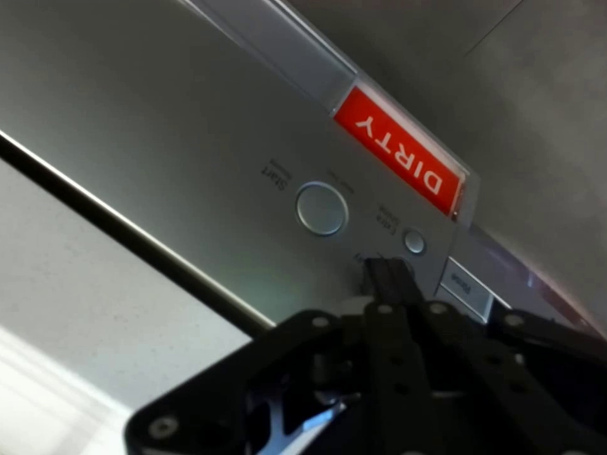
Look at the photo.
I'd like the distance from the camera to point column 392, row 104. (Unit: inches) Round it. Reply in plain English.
The z-distance from the camera to point column 392, row 104 is 9 inches.

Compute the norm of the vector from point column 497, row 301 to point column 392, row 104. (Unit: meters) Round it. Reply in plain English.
The distance from point column 497, row 301 to point column 392, row 104 is 0.11 meters.

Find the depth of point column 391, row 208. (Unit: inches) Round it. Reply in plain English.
In camera coordinates, point column 391, row 208 has a depth of 8 inches.

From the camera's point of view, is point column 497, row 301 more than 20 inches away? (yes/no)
no

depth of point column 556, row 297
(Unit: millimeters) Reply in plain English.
The camera is separated from point column 556, row 297 by 258 millimeters.

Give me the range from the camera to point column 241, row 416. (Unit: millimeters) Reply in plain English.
Seen from the camera, point column 241, row 416 lies at a depth of 90 millimeters.

